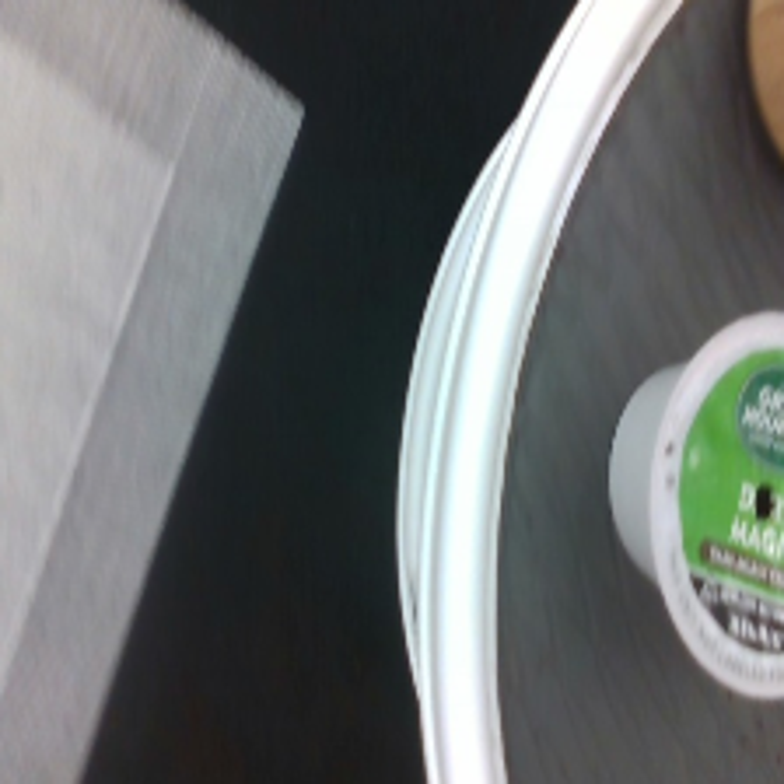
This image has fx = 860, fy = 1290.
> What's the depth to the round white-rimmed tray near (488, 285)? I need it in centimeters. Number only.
21.4
